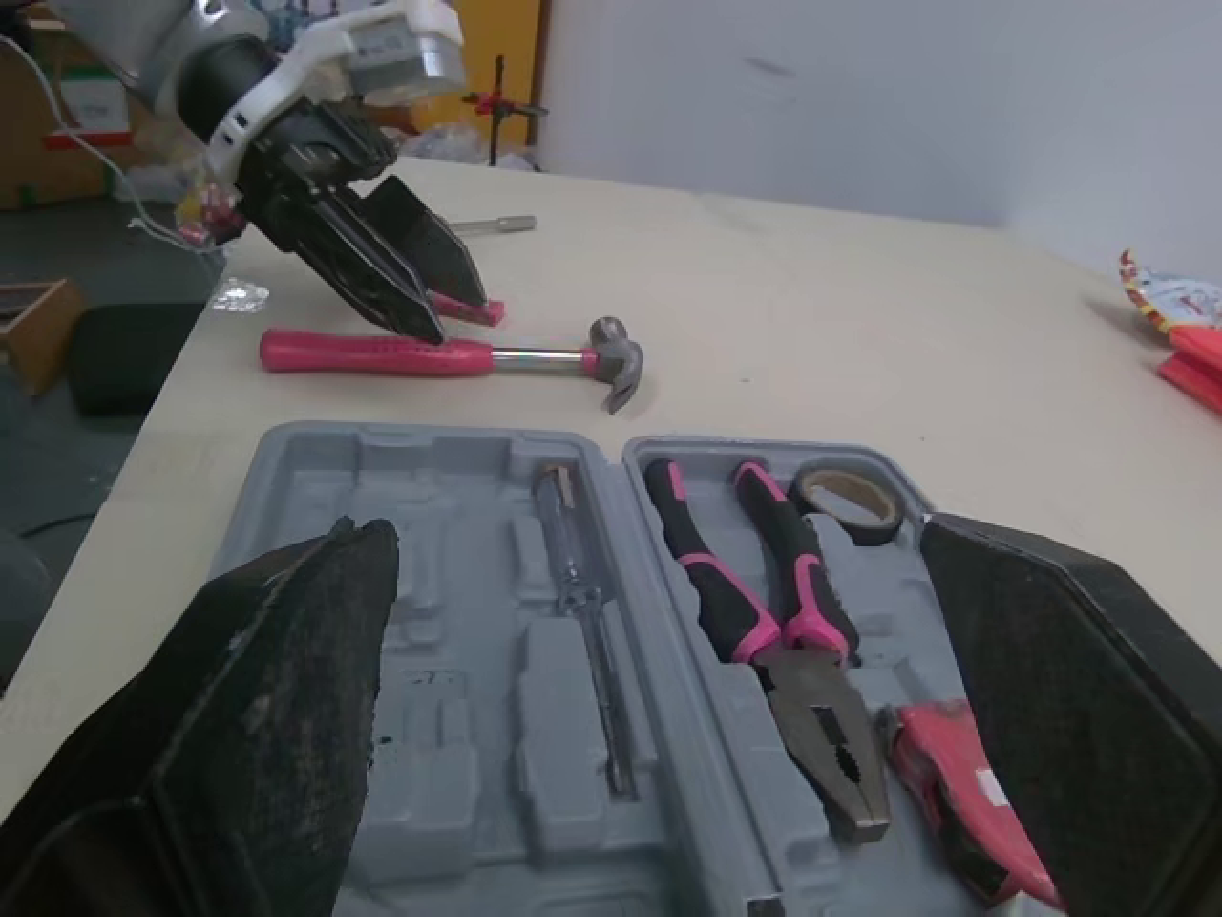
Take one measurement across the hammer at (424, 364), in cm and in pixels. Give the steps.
Actual size: about 17.4 cm
Endpoints: (262, 364), (642, 364)
Size in the image = 642 - 262 = 380 px
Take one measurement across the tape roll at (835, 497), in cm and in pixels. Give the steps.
Actual size: about 4.4 cm
Endpoints: (795, 477), (898, 529)
Size in the image = sqrt((898 - 795)^2 + (529 - 477)^2) = 115 px
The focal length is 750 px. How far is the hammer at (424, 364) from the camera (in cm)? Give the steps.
Distance from the camera = focal length * actual size / size in the image = 750 * 17.4 / 380 = 34.3 cm
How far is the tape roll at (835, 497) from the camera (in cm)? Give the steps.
Distance from the camera = focal length * actual size / size in the image = 750 * 4.4 / 115 = 28.7 cm
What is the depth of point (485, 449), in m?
0.28
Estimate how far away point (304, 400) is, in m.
0.32
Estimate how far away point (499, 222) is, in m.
0.54
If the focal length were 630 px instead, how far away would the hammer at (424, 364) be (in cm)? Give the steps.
Distance from the camera = focal length * actual size / size in the image = 630 * 17.4 / 380 = 28.8 cm
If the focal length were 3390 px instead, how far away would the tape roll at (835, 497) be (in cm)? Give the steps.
Distance from the camera = focal length * actual size / size in the image = 3390 * 4.4 / 115 = 129.7 cm
